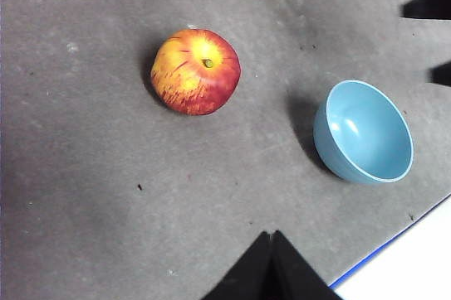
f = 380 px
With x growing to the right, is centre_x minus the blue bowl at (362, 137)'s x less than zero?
yes

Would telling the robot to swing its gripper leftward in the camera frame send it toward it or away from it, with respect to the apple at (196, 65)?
toward it

